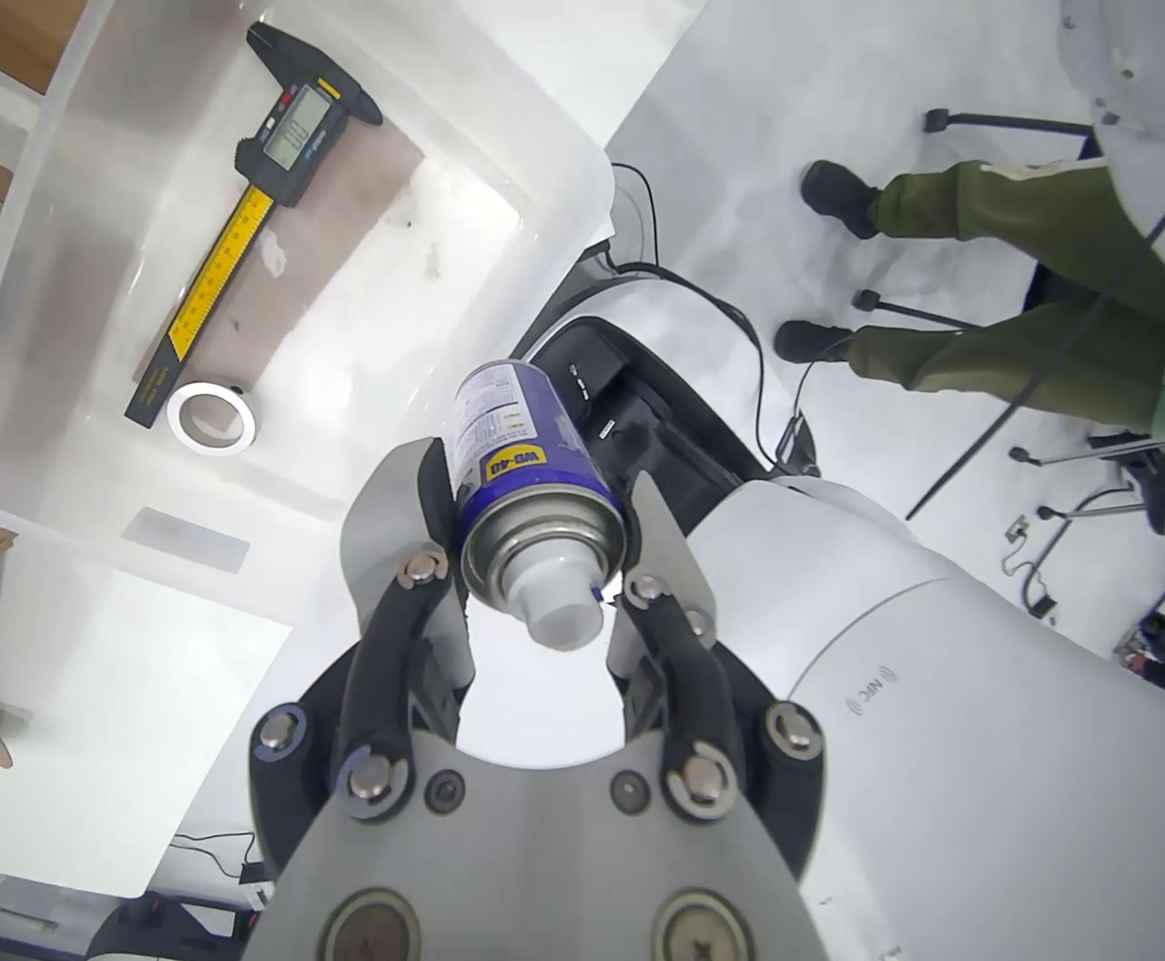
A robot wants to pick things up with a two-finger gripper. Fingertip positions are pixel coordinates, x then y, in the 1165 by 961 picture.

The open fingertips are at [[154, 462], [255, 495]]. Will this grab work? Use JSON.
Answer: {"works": false, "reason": "misses"}

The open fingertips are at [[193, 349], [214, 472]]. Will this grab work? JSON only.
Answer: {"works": false, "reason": "blocked"}

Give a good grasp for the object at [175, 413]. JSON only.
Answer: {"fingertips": [[162, 385], [273, 443]]}

